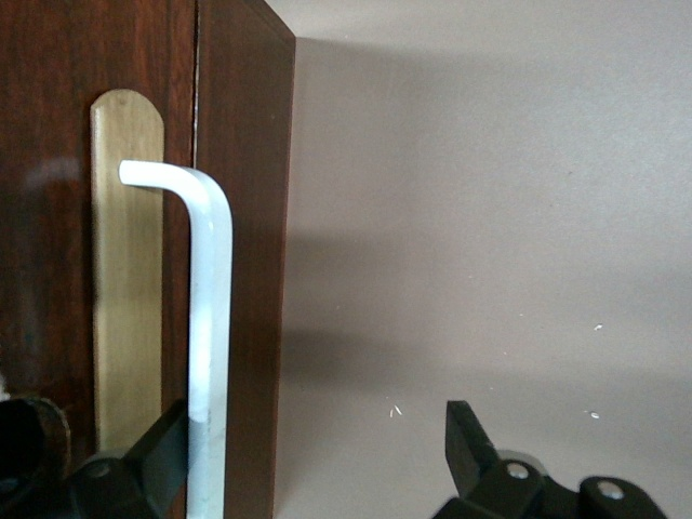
distance from camera to pixel x=295, y=433?
Answer: around 11.9 inches
The handle at x=211, y=324 is it farther from camera than pixel x=185, y=142?
Answer: no
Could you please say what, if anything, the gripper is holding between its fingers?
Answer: The gripper isn't holding anything between its fingers.
How far away does pixel x=290, y=22 sit from the point where this was shot?
Answer: around 10.4 inches
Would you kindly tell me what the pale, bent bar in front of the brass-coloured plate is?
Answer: It looks like a door handle.
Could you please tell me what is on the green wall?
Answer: The wall is greyish, with small marks.
